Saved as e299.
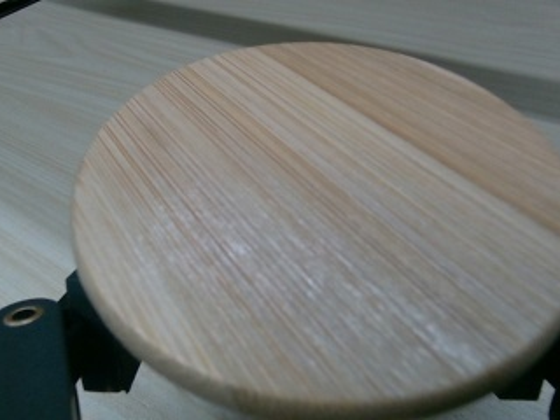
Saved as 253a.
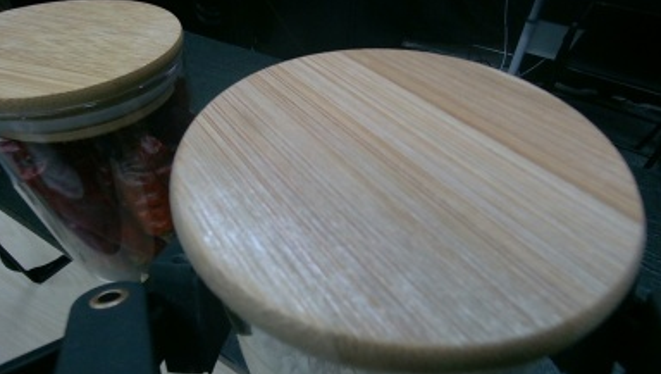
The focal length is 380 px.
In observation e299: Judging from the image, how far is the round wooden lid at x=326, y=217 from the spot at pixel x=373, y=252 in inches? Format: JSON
{"estimate_in": 0.4}

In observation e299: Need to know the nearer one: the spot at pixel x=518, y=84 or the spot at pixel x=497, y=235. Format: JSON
{"estimate": "spot at pixel x=497, y=235"}

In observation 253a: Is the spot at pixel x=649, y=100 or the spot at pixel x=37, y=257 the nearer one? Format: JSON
{"estimate": "spot at pixel x=37, y=257"}

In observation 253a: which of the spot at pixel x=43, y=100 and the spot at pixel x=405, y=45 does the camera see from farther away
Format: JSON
{"estimate": "spot at pixel x=405, y=45"}

